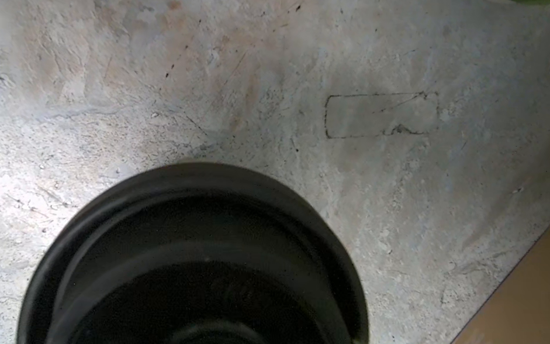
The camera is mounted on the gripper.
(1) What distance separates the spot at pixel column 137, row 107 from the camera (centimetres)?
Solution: approximately 16.9 cm
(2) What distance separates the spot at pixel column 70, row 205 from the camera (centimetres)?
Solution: approximately 17.0 cm
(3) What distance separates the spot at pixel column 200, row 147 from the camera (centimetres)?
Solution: approximately 17.9 cm
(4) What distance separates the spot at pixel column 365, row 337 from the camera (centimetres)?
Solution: approximately 10.2 cm
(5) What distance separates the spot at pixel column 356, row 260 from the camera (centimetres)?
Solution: approximately 20.8 cm
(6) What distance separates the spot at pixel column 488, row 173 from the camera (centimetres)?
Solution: approximately 21.5 cm
